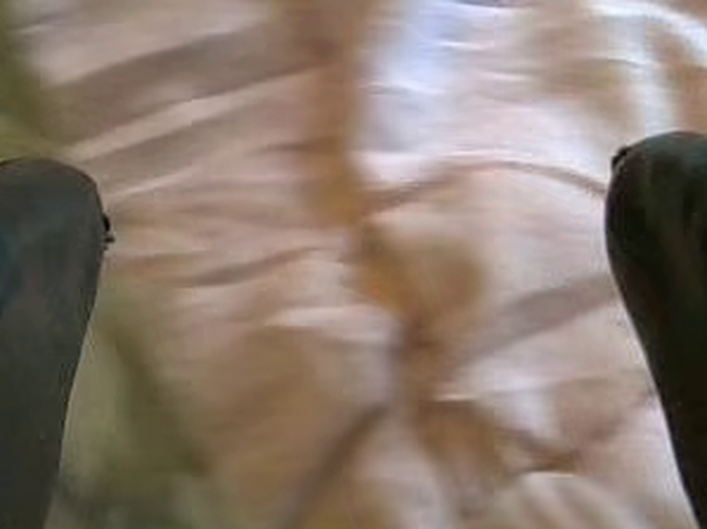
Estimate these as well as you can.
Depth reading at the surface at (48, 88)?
Roughly 193 mm
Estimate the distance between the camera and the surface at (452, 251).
Roughly 174 mm
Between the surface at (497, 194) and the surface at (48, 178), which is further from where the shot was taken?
The surface at (497, 194)
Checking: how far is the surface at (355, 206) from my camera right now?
Roughly 178 mm
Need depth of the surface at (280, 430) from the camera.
Roughly 178 mm
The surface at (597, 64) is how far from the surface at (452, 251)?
Roughly 50 mm
